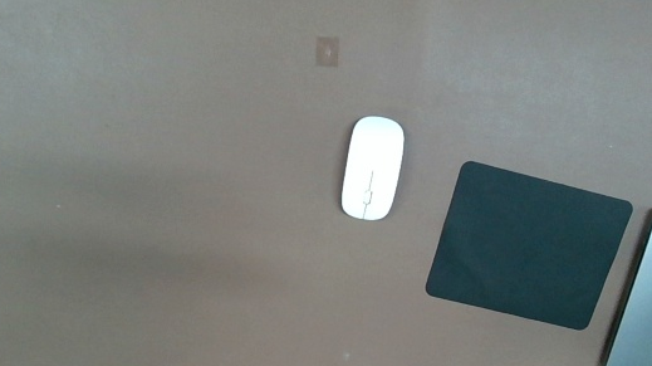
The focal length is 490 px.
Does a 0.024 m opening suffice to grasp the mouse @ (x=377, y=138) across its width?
No.
